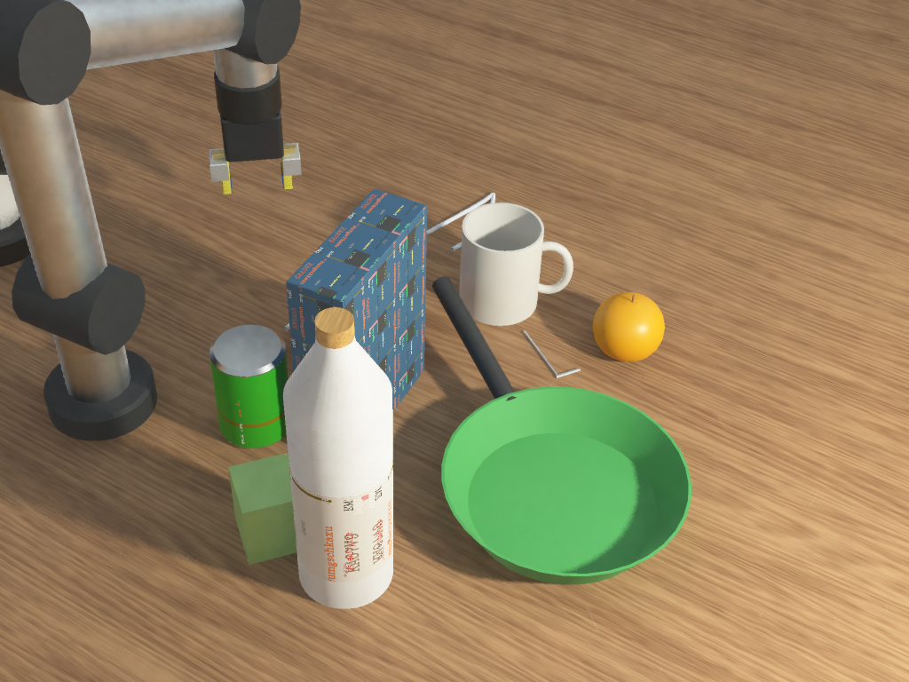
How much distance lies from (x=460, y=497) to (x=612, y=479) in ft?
0.520

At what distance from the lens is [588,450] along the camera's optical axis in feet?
4.205

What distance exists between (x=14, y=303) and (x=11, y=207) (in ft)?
1.029

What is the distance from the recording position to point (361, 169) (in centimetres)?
164.3

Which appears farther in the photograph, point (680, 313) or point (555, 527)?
point (680, 313)

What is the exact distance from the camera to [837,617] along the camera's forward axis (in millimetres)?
1144

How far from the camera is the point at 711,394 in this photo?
4.438ft

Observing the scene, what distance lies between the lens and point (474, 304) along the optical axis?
1.416 meters

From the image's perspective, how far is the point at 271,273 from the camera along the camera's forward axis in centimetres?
148.0

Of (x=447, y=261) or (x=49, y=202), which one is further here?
(x=447, y=261)

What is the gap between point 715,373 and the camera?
4.519 feet

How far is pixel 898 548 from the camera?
1206 mm

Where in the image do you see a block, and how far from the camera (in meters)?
(264, 507), 1.124 meters

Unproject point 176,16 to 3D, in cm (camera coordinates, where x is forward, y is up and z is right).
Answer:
(115.0, 29.8, -25.5)

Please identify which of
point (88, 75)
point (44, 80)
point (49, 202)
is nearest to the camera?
point (44, 80)

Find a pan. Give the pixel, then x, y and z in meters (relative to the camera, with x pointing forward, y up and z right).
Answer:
(559, 473), at (1.257, -0.133, 0.106)

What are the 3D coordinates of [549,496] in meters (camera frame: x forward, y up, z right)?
(1.235, -0.154, 0.093)

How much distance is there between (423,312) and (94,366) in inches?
13.18

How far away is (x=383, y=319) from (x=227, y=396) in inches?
6.77
